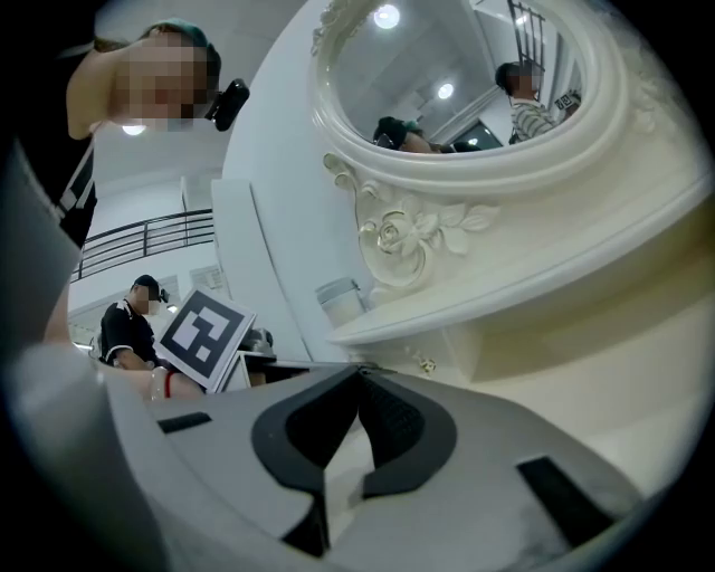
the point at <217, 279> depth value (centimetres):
287.4
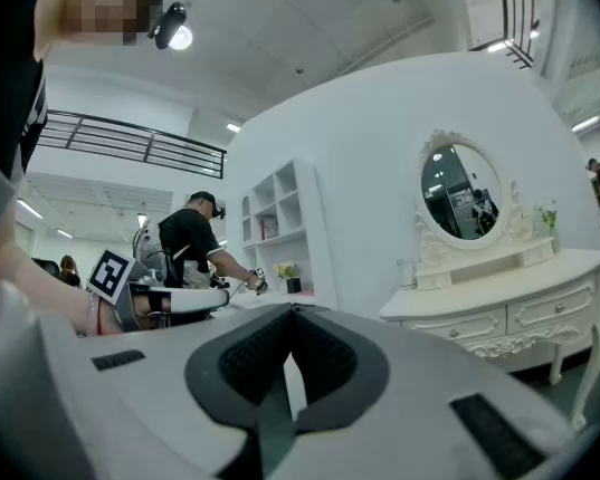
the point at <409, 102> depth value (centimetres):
86.4
